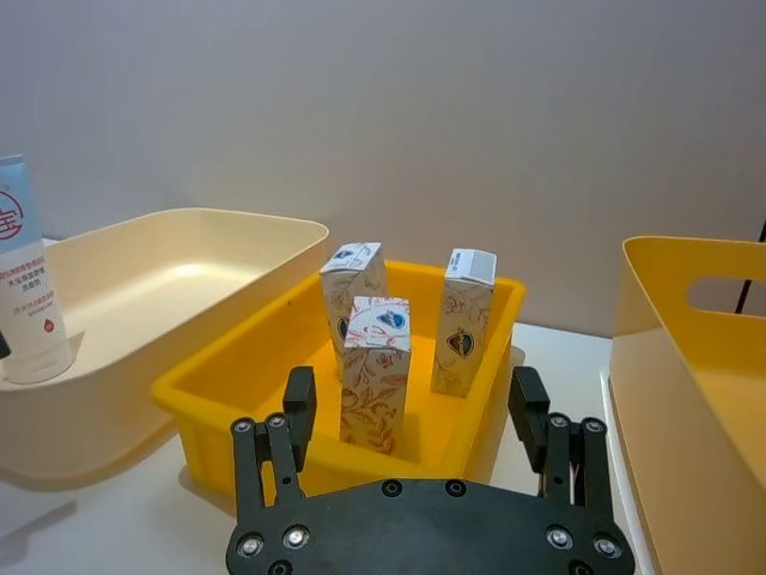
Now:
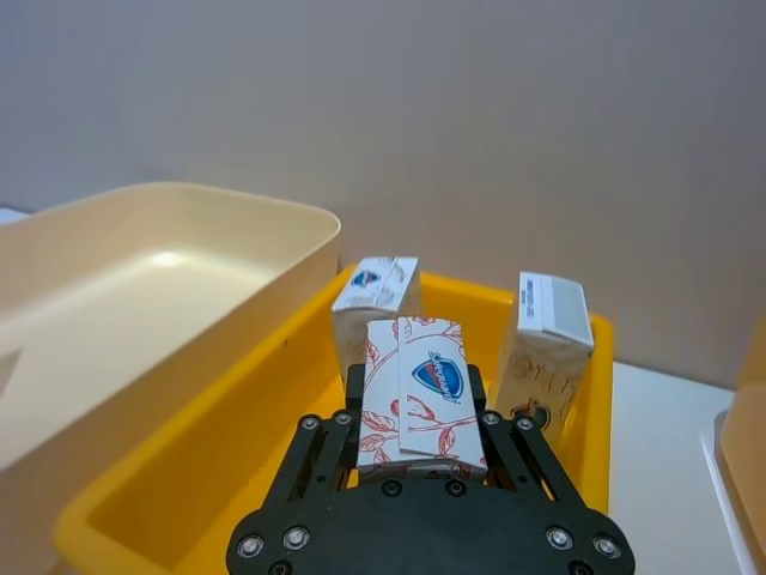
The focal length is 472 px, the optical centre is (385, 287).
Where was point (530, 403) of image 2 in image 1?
[459, 332]
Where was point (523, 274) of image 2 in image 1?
[455, 250]
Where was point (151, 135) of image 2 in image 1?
[176, 170]
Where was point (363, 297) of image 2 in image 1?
[341, 263]
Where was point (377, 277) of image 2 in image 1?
[351, 253]
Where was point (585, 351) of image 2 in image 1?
[489, 289]
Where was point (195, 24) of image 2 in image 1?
[214, 84]
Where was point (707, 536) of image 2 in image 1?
hidden
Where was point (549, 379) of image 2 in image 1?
[469, 312]
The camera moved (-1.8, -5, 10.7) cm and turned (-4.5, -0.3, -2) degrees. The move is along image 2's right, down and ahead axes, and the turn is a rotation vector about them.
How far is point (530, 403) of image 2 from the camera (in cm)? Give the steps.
In image 1: (459, 332)
Lens distortion: small
Without the rotation = (459, 332) rotated by (4.5, 0.3, 2) degrees = (460, 297)
Shift in y = 297 - 403 = -106 px
Pixels from centre = 297 - 287 = 10 px
Depth = (focal length · move down - pixels from centre · move ahead) / shift = (472 · (-5) - 10 · 10.7) / (-106) = (-2360 - 107) / (-106) = -2467 / (-106) = 23.3 cm
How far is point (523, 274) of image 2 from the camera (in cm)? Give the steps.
In image 1: (455, 250)
Lens distortion: small
Without the rotation = (455, 250) rotated by (4.5, 0.3, 2) degrees = (460, 215)
Shift in x = 460 - 523 = -63 px
Pixels from centre = 460 - 385 = 75 px
Depth = (focal length · move right - pixels from centre · move ahead) / shift = (472 · (-1.8) - 75 · 10.7) / (-63) = (-849.6 - 802.5) / (-63) = -1652.1 / (-63) = 26.2 cm
